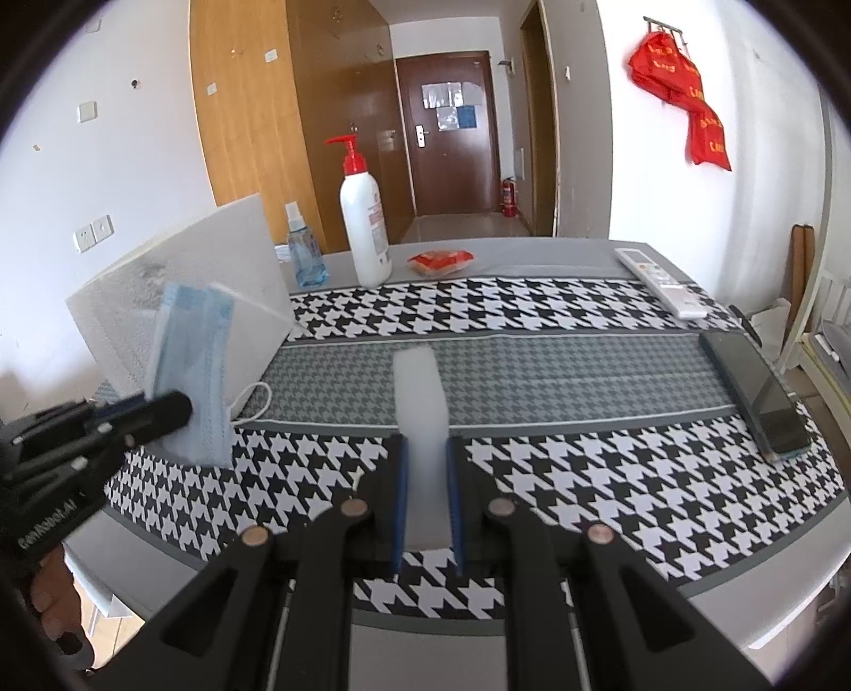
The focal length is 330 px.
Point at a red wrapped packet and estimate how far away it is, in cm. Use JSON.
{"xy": [440, 261], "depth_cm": 39.7}
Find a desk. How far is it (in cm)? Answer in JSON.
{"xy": [559, 250], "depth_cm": 45.3}
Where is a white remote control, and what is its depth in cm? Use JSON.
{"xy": [662, 282], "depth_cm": 31.2}
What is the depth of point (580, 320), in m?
0.302
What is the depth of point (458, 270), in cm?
42.0
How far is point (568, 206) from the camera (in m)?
1.618
